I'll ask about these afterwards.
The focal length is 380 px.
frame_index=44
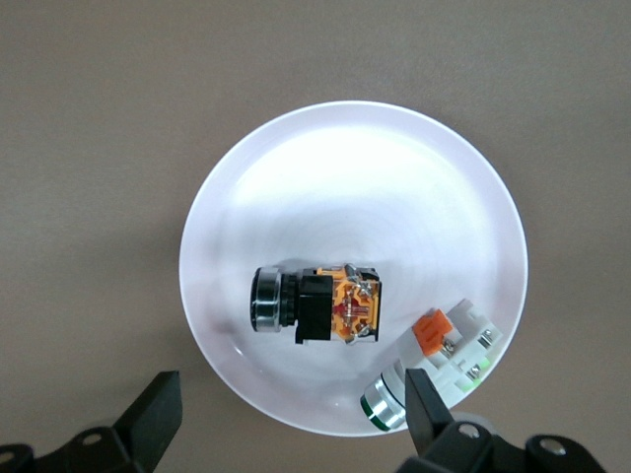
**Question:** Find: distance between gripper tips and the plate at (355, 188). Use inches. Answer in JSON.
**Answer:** {"result_in": 4}

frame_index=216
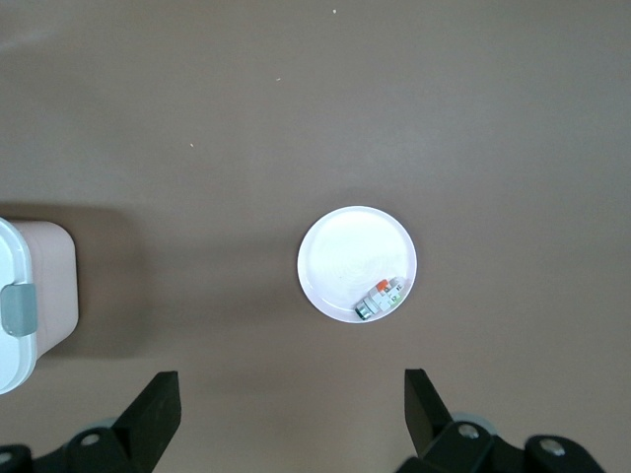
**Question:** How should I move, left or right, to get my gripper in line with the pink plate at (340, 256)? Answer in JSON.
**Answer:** {"result": "right"}

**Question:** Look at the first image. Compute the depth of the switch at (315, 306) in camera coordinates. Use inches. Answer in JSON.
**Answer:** {"result_in": 8}

